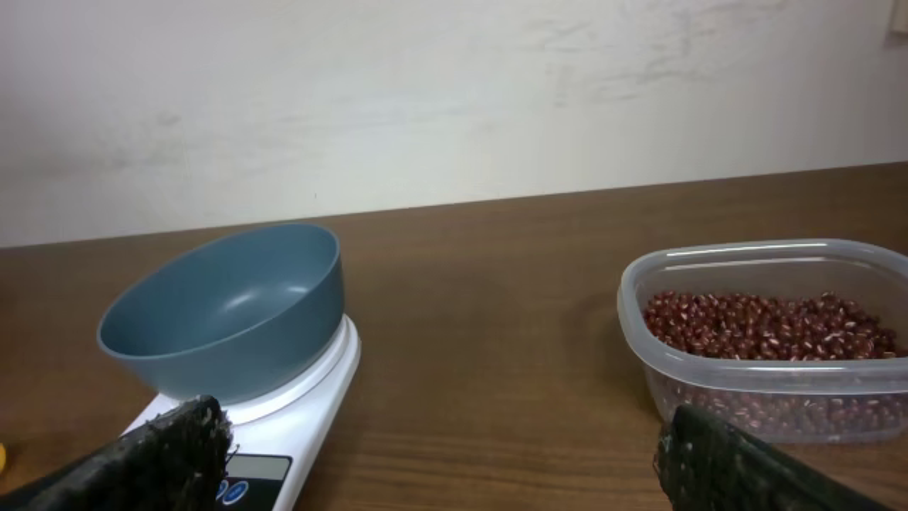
Figure out whether the white scale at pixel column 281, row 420 lies left or right of the hand.
Answer:
Left.
